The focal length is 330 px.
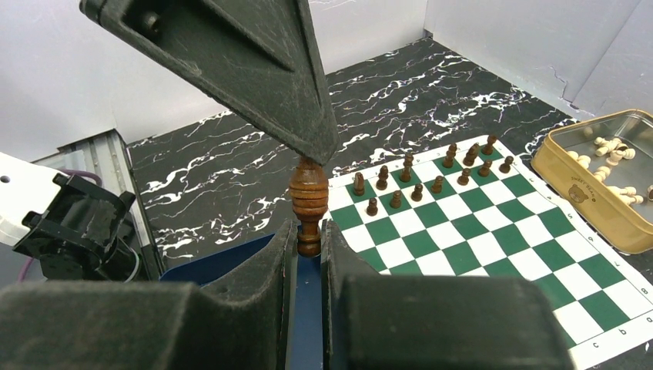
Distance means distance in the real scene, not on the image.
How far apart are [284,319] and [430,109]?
592 millimetres

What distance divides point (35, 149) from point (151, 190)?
23.4 cm

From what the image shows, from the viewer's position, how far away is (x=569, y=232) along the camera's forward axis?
435mm

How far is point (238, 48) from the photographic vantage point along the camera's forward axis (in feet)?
0.373

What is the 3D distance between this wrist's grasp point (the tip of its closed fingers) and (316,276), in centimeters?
27.3

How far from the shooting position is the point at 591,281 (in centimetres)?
39.1

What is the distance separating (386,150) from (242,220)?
10.02 inches

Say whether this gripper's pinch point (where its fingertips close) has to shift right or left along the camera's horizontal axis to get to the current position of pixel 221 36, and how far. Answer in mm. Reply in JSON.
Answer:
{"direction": "left", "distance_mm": 28}

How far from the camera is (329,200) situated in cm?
48.5

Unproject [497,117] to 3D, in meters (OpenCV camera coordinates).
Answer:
(0.306, -0.127, 0.596)

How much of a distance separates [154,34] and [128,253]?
1.213 feet

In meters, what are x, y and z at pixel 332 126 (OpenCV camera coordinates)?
(0.002, -0.024, 0.129)

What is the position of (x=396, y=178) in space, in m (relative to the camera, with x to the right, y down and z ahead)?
(0.106, -0.015, 0.508)

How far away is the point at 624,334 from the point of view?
352 mm

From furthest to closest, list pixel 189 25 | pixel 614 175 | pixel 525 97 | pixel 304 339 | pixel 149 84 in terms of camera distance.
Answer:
pixel 525 97 > pixel 149 84 > pixel 614 175 > pixel 304 339 > pixel 189 25

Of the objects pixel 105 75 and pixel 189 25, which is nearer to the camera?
pixel 189 25

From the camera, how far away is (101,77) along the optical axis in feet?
1.763

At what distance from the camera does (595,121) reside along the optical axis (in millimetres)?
503

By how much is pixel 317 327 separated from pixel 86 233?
0.821 ft

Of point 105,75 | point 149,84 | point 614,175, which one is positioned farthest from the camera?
point 149,84

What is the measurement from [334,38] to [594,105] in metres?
0.509

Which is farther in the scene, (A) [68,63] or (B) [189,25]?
(A) [68,63]

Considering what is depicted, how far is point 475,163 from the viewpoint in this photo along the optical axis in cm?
52.1

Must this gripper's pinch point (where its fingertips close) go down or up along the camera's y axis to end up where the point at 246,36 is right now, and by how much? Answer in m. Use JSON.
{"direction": "up", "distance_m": 0.068}

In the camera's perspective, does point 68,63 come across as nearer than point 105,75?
Yes

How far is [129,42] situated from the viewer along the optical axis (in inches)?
3.91

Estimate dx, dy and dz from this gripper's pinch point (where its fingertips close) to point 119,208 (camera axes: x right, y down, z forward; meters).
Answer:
(-0.215, 0.004, 0.206)
